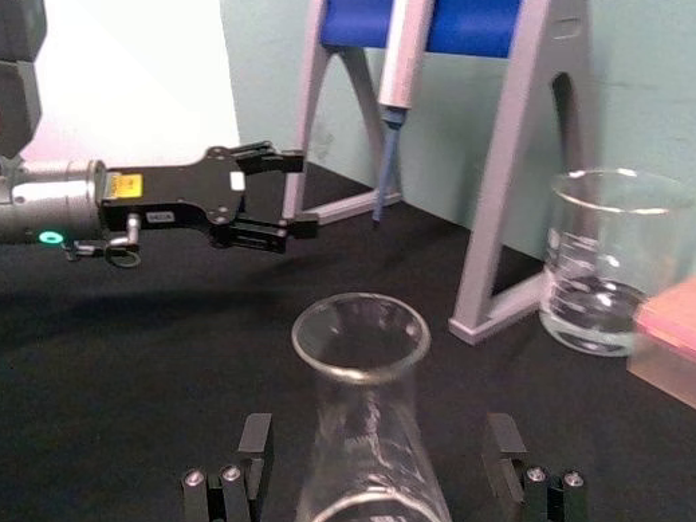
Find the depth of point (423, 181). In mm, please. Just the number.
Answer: 652
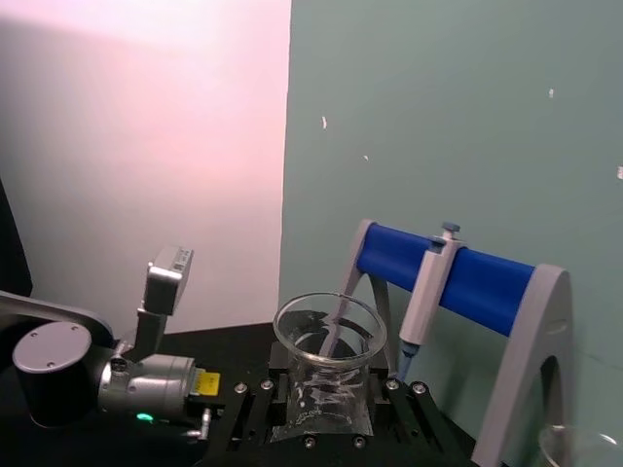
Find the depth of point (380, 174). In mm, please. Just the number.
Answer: 695
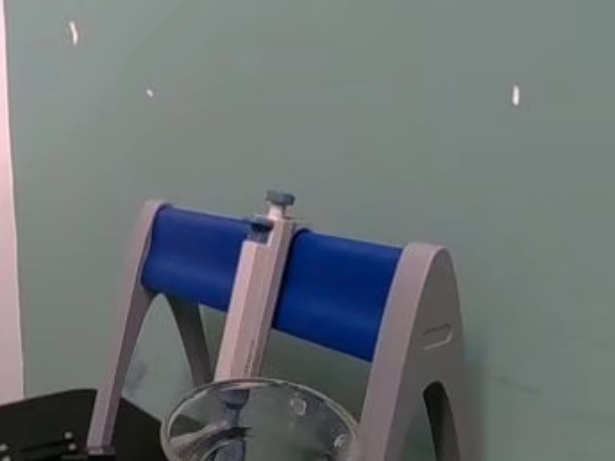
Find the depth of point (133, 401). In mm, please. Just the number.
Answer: 833
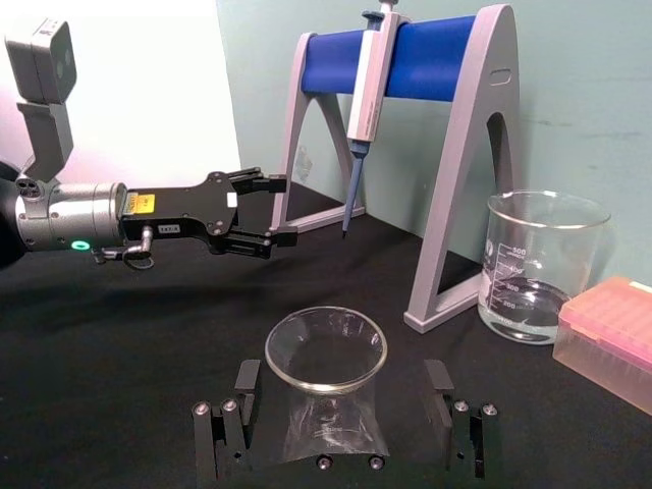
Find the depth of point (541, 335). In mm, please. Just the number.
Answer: 347
